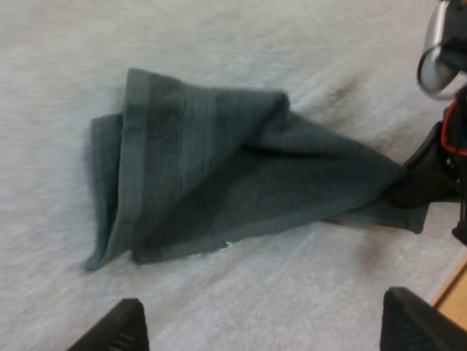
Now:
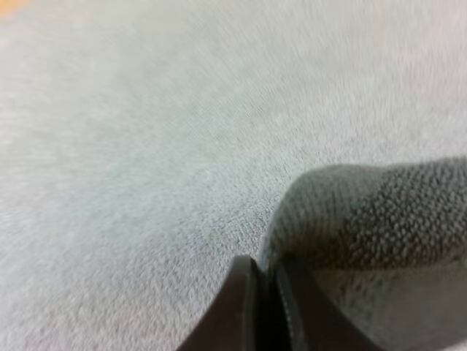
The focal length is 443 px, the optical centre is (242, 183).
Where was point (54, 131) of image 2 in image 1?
out of view
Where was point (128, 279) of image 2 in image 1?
out of view
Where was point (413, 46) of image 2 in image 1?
out of view
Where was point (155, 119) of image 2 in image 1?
out of view
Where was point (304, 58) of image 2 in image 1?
out of view
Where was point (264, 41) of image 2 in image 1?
out of view
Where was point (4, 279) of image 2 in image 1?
out of view
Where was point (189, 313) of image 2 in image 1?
out of view
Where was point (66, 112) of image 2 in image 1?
out of view
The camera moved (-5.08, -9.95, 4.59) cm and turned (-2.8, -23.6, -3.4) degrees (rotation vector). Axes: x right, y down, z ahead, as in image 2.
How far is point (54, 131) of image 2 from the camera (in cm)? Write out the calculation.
Same point in image 1: out of view, so can't triangulate
Depth ≈ 34.5 cm
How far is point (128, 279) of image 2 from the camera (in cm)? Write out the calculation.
Same point in image 1: out of view, so can't triangulate
Depth ≈ 31.1 cm
